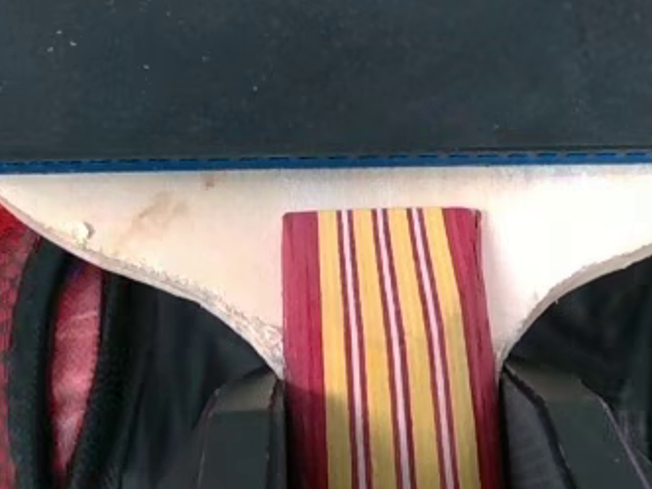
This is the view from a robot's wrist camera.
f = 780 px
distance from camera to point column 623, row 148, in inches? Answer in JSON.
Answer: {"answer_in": 4.3}
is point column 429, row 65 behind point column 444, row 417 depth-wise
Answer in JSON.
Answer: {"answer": true}
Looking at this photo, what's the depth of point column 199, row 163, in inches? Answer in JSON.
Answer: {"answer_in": 4.2}
